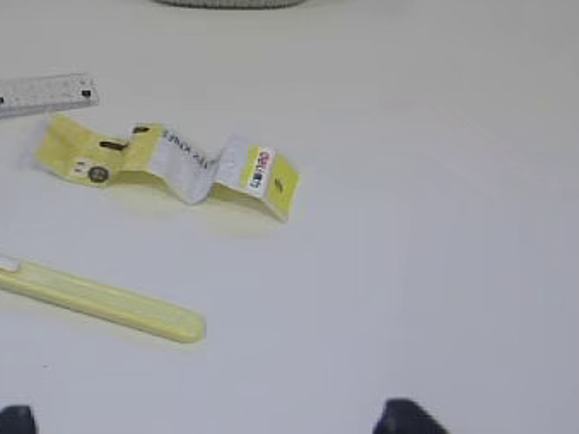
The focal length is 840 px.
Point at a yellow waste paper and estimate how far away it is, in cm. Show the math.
Location: (82, 156)
Edges: (43, 139), (296, 184)
Apparent span = √((296 - 43)² + (184 - 139)²) = 257 px
Real span ≈ 13.9 cm
Distance from the camera = focal length × real span / apparent span = 840 × 13.9 / 257 = 45.4 cm
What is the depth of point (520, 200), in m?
0.45
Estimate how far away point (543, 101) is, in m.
0.50
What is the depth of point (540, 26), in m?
0.54
